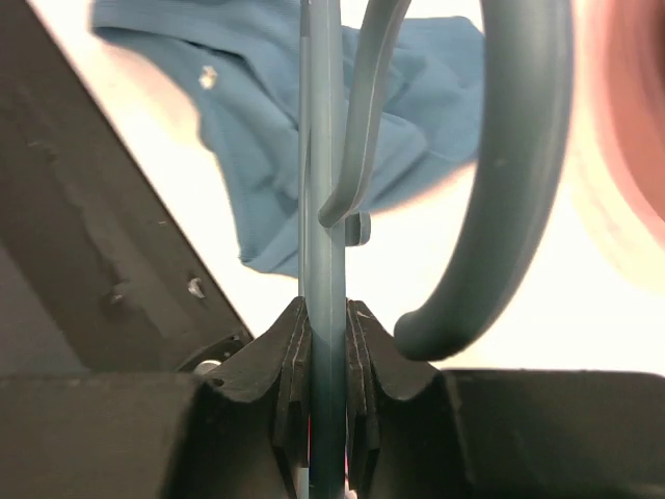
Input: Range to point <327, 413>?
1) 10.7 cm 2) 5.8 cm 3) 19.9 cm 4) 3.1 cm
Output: 1
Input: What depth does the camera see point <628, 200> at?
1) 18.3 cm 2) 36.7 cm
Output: 2
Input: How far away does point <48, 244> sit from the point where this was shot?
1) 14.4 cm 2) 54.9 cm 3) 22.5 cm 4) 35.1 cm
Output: 4
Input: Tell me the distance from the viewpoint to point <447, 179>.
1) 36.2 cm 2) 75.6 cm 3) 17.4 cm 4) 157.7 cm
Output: 1
